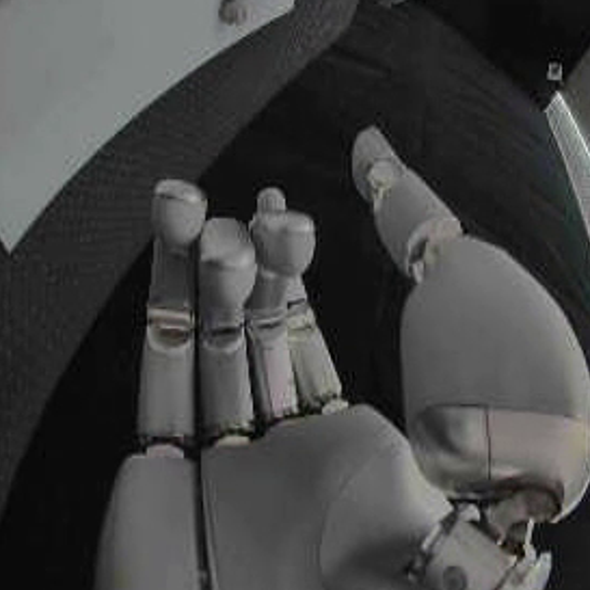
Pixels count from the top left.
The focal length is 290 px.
* **pixel <584, 297> or pixel <178, 137> farther away:** Pixel <584, 297>.
* **estimated depth of pixel <150, 167>:** 258 millimeters.
* **pixel <461, 132> z-depth:** 1325 millimeters.
* **closest between pixel <372, 383> and pixel <152, 98>:** Pixel <152, 98>.
* **camera-to-pixel <524, 109> distance:** 1882 millimeters.
